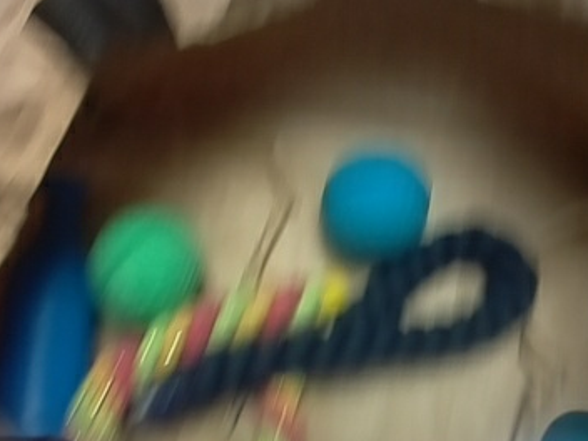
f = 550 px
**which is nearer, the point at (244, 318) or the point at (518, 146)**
Should be the point at (244, 318).

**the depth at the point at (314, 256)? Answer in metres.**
The depth is 0.225 m.

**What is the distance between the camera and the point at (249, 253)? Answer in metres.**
0.226 m.

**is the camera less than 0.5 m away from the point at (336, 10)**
Yes.

